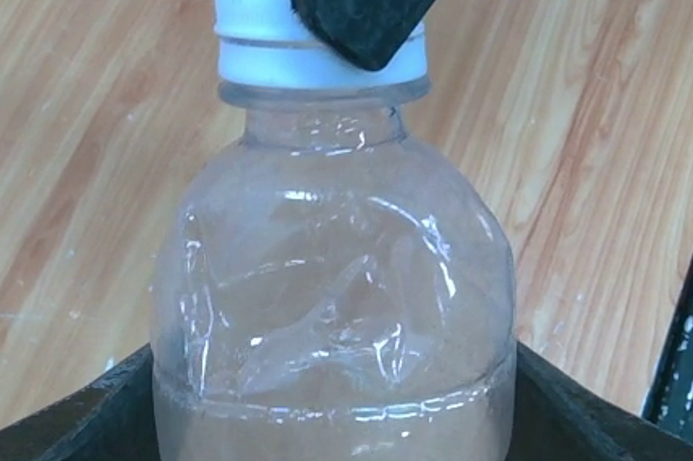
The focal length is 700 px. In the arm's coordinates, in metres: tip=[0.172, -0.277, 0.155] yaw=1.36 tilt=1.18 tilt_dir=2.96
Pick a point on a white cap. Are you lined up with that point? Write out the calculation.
White cap: at (276, 57)
Where the gripper would land, going straight down: (341, 352)
Gap right in the picture ≈ -0.006 m
Gap up in the picture ≈ 0.028 m
Picture right, in the arm's axes = (cos(yaw), sin(yaw)) = (cos(1.36), sin(1.36)) = (0.209, 0.978)
Picture up, in the arm's axes = (-sin(yaw), cos(yaw)) = (-0.978, 0.209)
Move = gap right × picture right + gap up × picture up = -0.006 × (0.209, 0.978) + 0.028 × (-0.978, 0.209) = (-0.029, 0.000) m
Target = tip + move = (0.172, -0.277) + (-0.029, 0.000) = (0.143, -0.277) m
Distance to move = √((-0.029)² + 0.000²) = 0.029 m
Lined up (within 0.02 m)? 0.029 ≥ 0.02, so no
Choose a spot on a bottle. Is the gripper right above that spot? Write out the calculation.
Bottle: at (337, 270)
Where the gripper would land, going straight down: (341, 352)
Gap right in the picture ≈ 0.002 m
Gap up in the picture ≈ 0.005 m
Picture right, in the arm's axes = (cos(yaw), sin(yaw)) = (cos(1.36), sin(1.36)) = (0.209, 0.978)
Picture up, in the arm's axes = (-sin(yaw), cos(yaw)) = (-0.978, 0.209)
Move = gap right × picture right + gap up × picture up = 0.002 × (0.209, 0.978) + 0.005 × (-0.978, 0.209) = (-0.004, 0.003) m
Target = tip + move = (0.172, -0.277) + (-0.004, 0.003) = (0.168, -0.274) m
Distance to move = √((-0.004)² + 0.003²) = 0.005 m
Lined up (within 0.02 m)? 0.005 < 0.02, so yes
